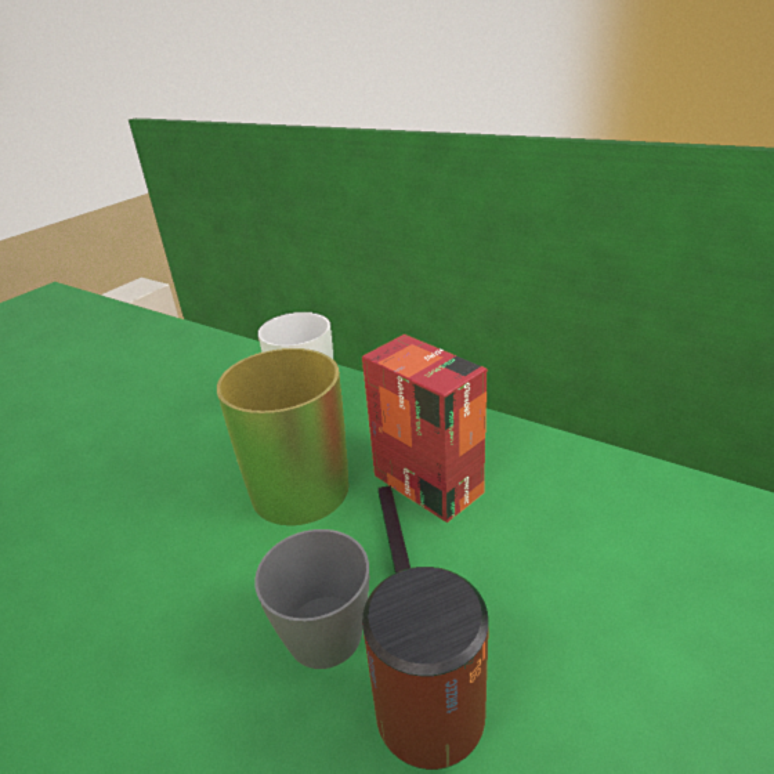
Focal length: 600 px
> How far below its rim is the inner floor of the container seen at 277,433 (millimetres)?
132
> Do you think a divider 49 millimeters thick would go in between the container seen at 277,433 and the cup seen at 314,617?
yes
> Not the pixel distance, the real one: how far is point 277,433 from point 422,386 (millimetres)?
128
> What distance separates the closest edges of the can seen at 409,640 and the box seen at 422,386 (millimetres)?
141
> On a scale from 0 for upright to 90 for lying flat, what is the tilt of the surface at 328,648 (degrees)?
11
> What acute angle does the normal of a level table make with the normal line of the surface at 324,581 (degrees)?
79
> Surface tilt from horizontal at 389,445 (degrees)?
90
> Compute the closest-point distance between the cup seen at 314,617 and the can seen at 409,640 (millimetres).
24
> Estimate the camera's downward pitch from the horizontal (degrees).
33
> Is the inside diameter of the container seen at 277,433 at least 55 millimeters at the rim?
yes
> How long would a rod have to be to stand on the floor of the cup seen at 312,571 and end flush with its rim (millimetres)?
65
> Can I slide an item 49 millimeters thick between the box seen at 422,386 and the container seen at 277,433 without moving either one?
no
